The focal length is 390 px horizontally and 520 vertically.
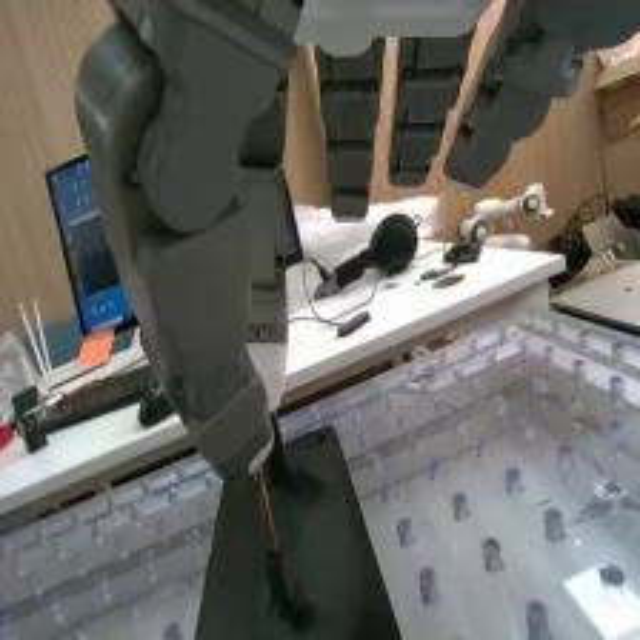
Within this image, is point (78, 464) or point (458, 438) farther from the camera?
point (78, 464)

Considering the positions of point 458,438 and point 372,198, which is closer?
point 458,438

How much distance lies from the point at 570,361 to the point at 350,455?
0.445 ft

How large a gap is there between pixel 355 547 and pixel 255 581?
4.1 centimetres

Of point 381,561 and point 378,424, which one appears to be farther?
point 378,424

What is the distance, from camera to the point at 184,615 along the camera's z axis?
16.2cm

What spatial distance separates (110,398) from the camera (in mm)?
740

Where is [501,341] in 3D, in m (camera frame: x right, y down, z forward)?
(0.127, 0.013, 0.280)

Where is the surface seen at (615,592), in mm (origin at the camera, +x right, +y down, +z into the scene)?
(86, 61, 115)

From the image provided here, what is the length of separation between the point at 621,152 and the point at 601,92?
0.34m

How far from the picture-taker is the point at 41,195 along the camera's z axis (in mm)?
2392

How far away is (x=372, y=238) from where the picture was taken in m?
0.89

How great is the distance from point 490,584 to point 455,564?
0.044ft

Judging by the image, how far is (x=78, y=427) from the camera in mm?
701

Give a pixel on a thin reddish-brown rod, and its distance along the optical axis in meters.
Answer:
(267, 512), 0.146 meters

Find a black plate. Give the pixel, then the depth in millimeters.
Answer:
(321, 535), 162 millimeters

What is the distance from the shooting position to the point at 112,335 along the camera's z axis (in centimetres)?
90.8

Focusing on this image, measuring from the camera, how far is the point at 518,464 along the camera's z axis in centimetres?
17.2

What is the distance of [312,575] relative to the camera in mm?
146
